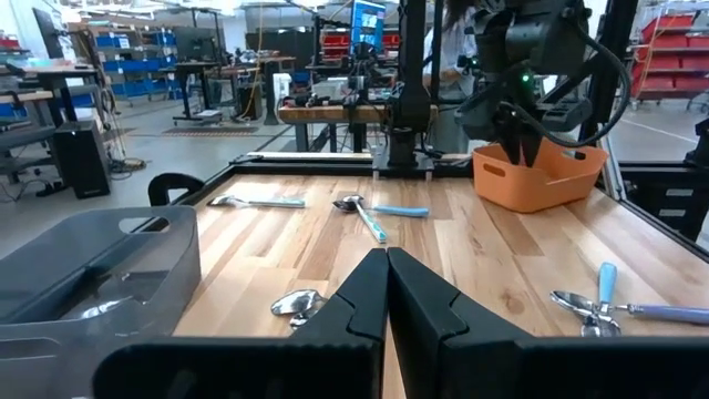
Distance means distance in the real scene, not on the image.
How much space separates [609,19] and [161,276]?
788 millimetres

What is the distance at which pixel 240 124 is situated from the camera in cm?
532.6

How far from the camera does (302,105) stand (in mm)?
1836

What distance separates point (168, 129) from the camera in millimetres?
5157

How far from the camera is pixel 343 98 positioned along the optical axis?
74.50 inches

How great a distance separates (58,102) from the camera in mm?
3426

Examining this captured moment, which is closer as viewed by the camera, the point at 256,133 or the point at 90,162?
the point at 90,162

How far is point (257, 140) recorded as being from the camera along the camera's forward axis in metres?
4.510

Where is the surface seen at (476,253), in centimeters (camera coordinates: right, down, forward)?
(15.4, 6.5, 45.9)

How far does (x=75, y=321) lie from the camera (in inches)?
10.19

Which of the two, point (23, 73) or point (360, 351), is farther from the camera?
point (23, 73)

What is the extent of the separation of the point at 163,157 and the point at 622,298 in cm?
426.7

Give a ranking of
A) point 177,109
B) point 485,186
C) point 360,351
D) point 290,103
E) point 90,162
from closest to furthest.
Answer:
1. point 360,351
2. point 485,186
3. point 290,103
4. point 90,162
5. point 177,109

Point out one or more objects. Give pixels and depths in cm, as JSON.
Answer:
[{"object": "spoon bowl", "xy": [296, 304], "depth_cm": 36.3}]

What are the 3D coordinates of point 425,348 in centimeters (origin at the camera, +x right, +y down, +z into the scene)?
(1.3, 2.8, 6.9)

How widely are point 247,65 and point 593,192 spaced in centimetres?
497.9

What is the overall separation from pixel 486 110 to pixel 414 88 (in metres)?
0.241

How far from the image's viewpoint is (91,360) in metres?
0.271
